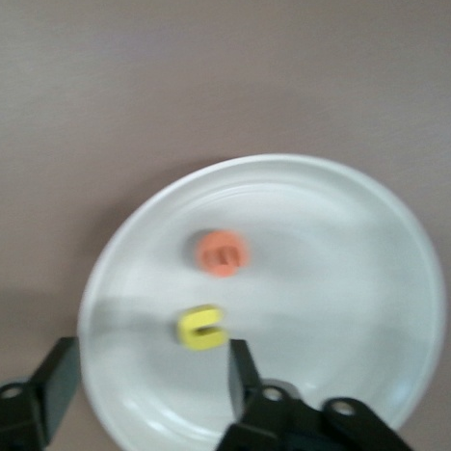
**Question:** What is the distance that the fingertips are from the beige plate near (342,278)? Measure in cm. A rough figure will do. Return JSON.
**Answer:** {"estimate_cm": 12}

